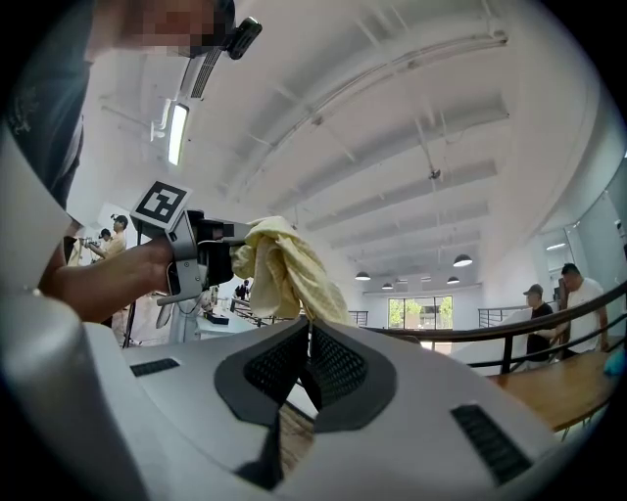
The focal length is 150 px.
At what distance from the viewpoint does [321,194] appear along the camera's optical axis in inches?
139.44

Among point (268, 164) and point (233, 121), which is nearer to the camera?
point (233, 121)

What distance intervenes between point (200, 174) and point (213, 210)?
3.106 feet

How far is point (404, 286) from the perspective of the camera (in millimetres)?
6081

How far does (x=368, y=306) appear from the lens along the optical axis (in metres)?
6.69

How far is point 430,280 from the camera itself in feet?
18.03

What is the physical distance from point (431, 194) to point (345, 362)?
4.14 m

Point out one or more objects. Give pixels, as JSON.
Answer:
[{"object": "cloth", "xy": [284, 266]}]

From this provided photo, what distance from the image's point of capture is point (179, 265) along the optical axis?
146mm

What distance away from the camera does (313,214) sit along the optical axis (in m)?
4.36

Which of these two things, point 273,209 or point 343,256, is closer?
point 273,209

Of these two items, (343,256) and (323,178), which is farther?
(343,256)

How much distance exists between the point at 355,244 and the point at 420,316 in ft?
15.36

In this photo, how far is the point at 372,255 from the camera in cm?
570.1

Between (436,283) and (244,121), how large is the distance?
818.3 centimetres

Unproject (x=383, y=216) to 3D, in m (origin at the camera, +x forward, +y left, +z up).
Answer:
(3.933, -1.998, 0.897)

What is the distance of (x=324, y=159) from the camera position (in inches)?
102.73

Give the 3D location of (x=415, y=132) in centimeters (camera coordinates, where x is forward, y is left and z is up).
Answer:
(177.1, -169.0, 191.1)
